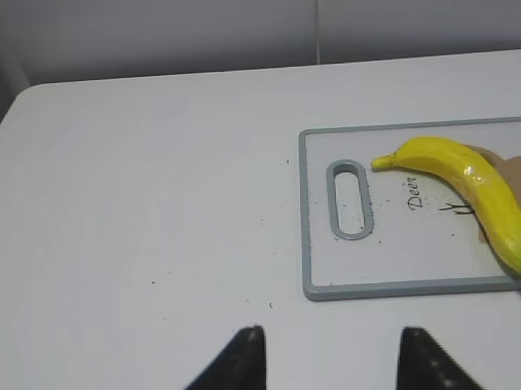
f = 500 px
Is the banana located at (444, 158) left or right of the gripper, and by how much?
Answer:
Right by 11.1 centimeters.
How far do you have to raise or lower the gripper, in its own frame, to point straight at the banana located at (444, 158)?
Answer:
Down by 3.6 centimeters.
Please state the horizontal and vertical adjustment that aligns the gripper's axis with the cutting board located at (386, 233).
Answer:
Right by 5.5 centimeters and down by 9.2 centimeters.
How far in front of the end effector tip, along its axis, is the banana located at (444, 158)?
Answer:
36.2 centimeters.
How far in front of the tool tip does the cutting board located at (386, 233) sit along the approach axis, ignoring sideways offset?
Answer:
31.5 centimeters.
